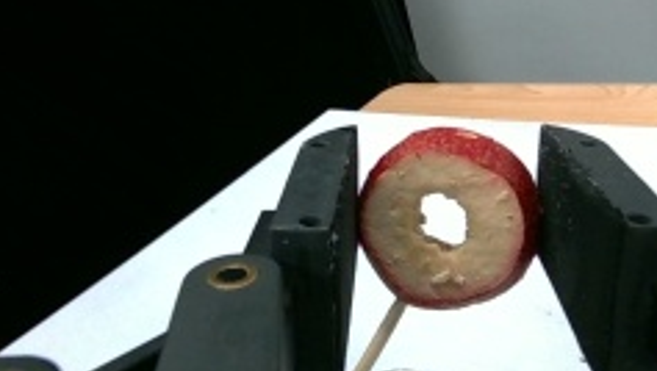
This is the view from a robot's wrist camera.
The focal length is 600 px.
[INFO] viewer distance to point (18,347): 51 cm
[INFO] viewer distance to point (170,292): 48 cm
[INFO] viewer distance to point (192,189): 146 cm
[INFO] viewer distance to point (583,20): 143 cm
